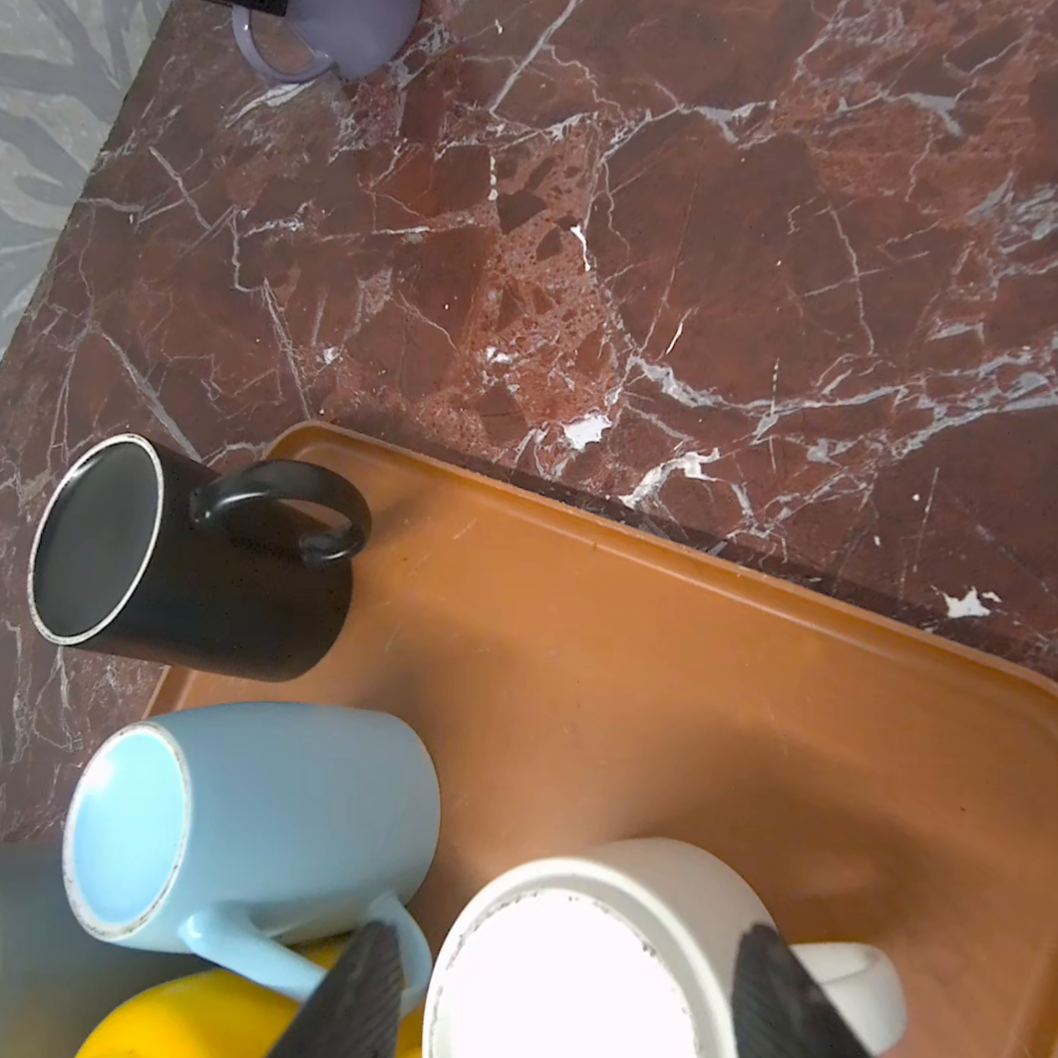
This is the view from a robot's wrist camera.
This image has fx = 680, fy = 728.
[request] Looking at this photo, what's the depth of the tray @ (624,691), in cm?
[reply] 25.5 cm.
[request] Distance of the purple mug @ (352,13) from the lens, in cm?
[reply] 39.5 cm.
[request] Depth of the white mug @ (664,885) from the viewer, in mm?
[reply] 168 mm.
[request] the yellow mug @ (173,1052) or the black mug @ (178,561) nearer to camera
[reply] The yellow mug.
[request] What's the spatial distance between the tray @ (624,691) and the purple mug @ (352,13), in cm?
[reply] 40.2 cm.
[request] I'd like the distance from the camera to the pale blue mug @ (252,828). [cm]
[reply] 20.4 cm.
